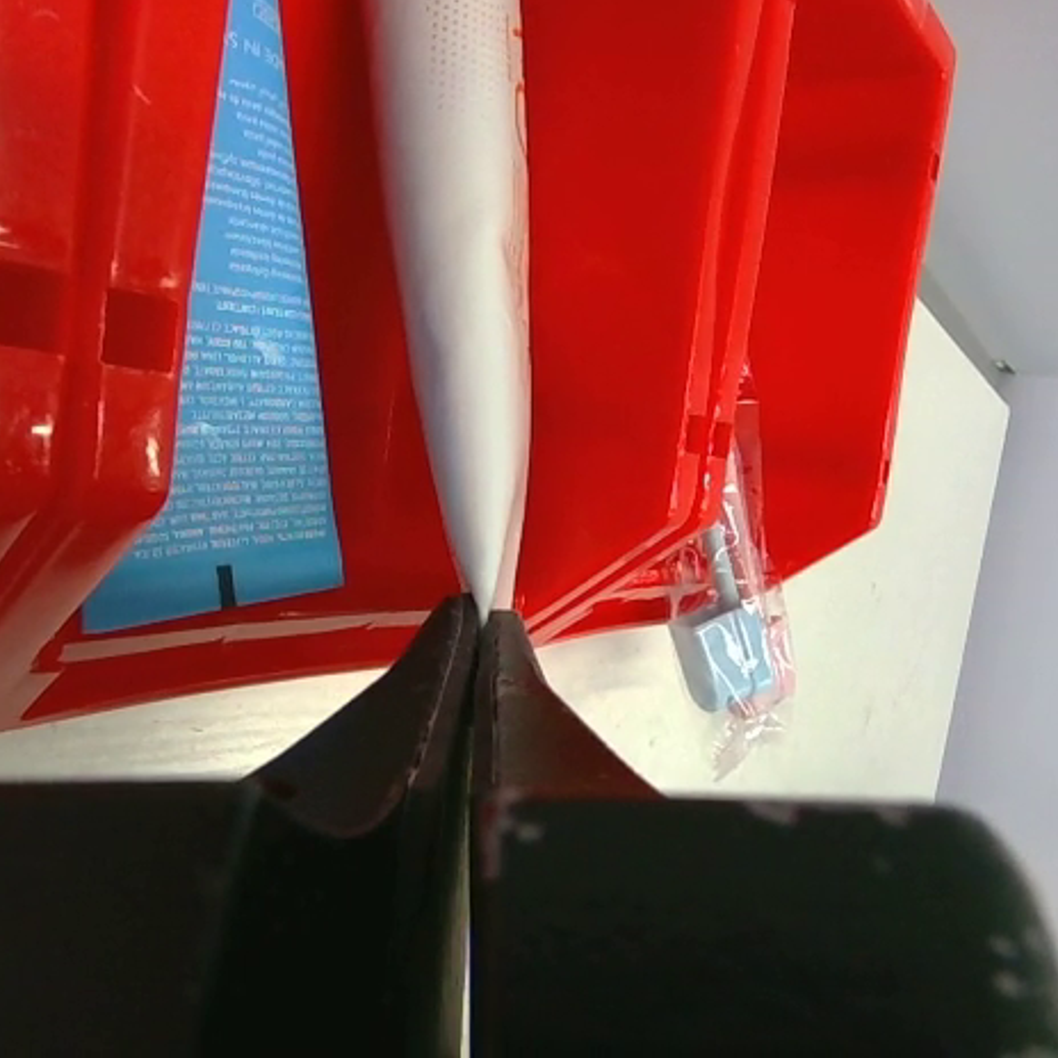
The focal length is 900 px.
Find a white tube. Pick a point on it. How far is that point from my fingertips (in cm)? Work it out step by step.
Where the fingertips would meet: at (480, 624), depth ≈ 14.9 cm
White tube: at (441, 19), depth ≈ 14.1 cm
Ahead = object depth − fingertip depth = 14.1 − 14.9 = -0.8 cm
Right of the fingertips ≈ -0.6 cm
Down from the fingertips ≈ -9.7 cm
Distance = √(ahead² + right² + down²) = √((-0.8)² + (-0.6)² + (-9.7)²) = 9.8 cm
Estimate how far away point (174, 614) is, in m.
0.13
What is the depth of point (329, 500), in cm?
14.5
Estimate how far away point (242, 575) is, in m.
0.13
